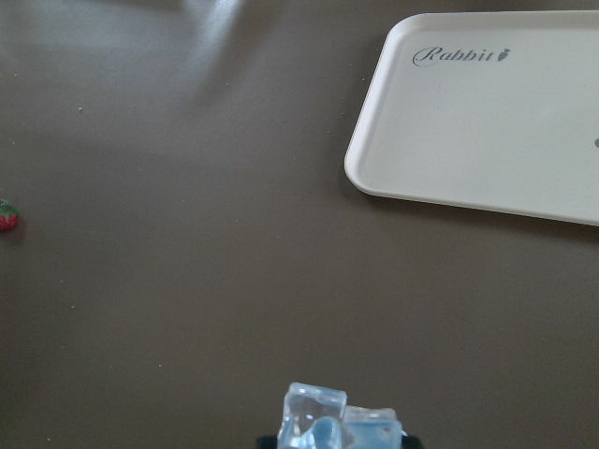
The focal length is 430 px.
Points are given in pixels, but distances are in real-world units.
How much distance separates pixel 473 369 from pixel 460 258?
0.079 metres

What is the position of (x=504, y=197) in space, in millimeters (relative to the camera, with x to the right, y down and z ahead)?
(157, -19, 333)

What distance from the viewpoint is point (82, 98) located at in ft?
1.805

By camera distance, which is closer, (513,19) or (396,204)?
(396,204)

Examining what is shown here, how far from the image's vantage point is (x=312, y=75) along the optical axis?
0.461 meters

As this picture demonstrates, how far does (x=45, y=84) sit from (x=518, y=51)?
1.916ft

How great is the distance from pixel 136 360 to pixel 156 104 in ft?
0.975

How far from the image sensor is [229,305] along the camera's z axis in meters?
0.350

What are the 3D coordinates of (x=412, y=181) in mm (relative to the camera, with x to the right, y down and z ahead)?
(93, -34, 362)

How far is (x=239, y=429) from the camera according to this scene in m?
0.300

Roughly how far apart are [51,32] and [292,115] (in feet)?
1.559

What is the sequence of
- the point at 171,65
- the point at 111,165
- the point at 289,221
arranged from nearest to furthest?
the point at 289,221 < the point at 111,165 < the point at 171,65

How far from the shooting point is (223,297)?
355 mm

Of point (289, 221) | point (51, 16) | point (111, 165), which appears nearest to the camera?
point (289, 221)

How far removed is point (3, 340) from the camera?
39.2 cm

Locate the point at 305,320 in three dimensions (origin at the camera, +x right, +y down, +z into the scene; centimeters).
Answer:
(0.4, 7.4, 32.8)

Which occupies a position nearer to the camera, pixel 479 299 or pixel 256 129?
pixel 479 299

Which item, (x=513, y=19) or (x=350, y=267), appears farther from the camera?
(x=513, y=19)

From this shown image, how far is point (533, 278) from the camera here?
29.9cm

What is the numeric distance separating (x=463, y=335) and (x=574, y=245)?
0.335 ft

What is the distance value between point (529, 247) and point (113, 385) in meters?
0.333

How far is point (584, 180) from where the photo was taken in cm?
32.4

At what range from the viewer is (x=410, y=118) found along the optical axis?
396 millimetres
